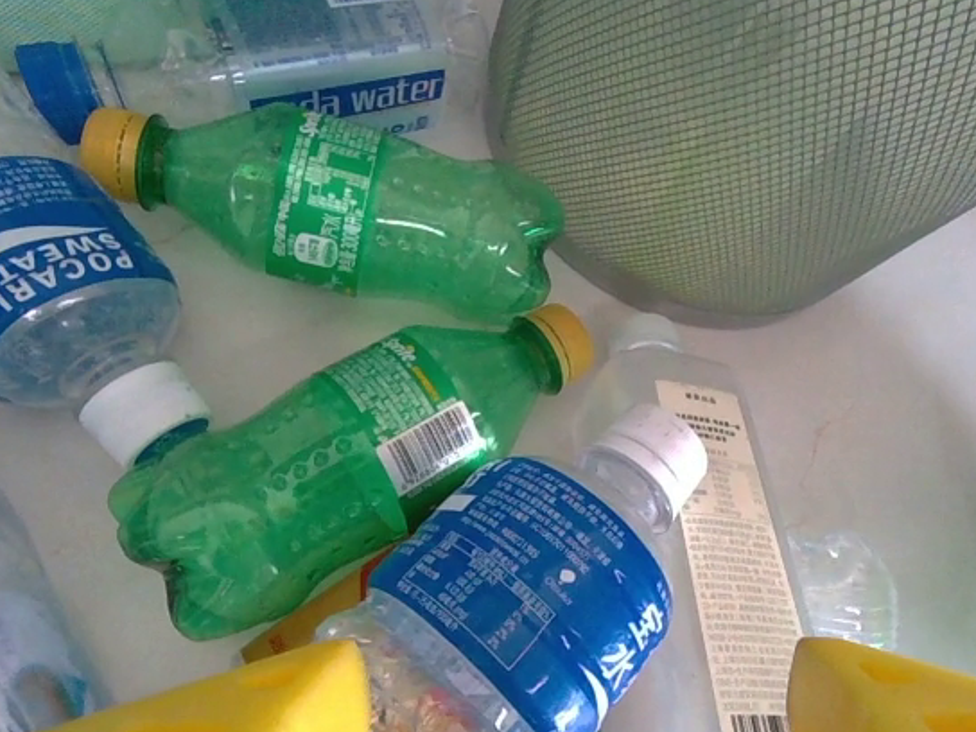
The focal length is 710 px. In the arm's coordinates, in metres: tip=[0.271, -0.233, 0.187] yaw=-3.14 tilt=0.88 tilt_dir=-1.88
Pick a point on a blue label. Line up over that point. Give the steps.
Blue label: pixel (531, 612)
Where the gripper would land: (487, 681)
Offset right in the image ≈ 0.009 m
Offset up in the image ≈ 0.014 m
Image right, in the arm's axes = (cos(yaw), sin(yaw)) = (cos(-3.14), sin(-3.14)) = (-1.000, -0.002)
Image up, in the arm's axes = (-sin(yaw), cos(yaw)) = (0.002, -1.000)
Move = offset right × image right + offset up × image up = 0.009 × (-1.000, -0.002) + 0.014 × (0.002, -1.000) = (-0.009, -0.014) m
New position = tip + move = (0.271, -0.233) + (-0.009, -0.014) = (0.262, -0.247) m
Length of the move = √((-0.009)² + (-0.014)²) = 0.017 m
Lined up to begin with (within 0.02 m)? 0.017 < 0.02, so yes
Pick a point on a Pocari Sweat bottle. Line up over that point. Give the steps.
Pocari Sweat bottle: pixel (63, 296)
Where the gripper would land: (487, 681)
Offset right in the image ≈ -0.111 m
Offset up in the image ≈ 0.101 m
Image right, in the arm's axes = (cos(yaw), sin(yaw)) = (cos(-3.14), sin(-3.14)) = (-1.000, -0.002)
Image up, in the arm's axes = (-sin(yaw), cos(yaw)) = (0.002, -1.000)
Move = offset right × image right + offset up × image up = -0.111 × (-1.000, -0.002) + 0.101 × (0.002, -1.000) = (0.111, -0.101) m
New position = tip + move = (0.271, -0.233) + (0.111, -0.101) = (0.382, -0.334) m
Length of the move = √(0.111² + (-0.101)²) = 0.150 m
Lined up to begin with (within 0.02 m)? 0.150 ≥ 0.02, so no
